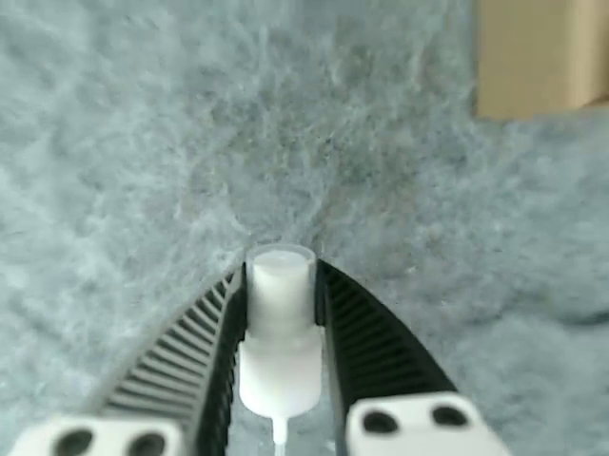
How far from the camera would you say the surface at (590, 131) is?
0.141m
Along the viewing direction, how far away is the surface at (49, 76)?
0.136m
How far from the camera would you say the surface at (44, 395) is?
0.163m
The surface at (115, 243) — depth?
0.150m
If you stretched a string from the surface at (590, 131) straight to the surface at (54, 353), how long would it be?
0.202m
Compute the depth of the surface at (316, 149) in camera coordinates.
0.142m
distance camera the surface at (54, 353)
0.159m
